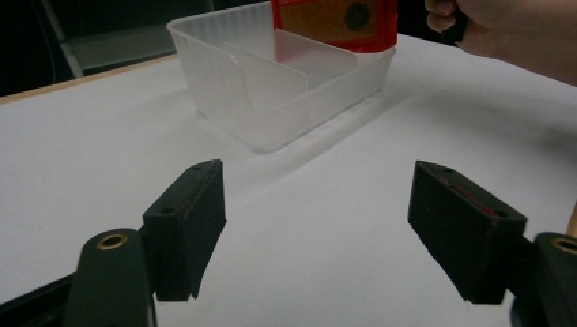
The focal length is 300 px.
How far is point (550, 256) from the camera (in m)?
0.059
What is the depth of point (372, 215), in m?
0.224
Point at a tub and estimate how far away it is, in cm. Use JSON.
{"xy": [272, 89], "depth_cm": 30.3}
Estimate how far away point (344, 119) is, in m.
0.328
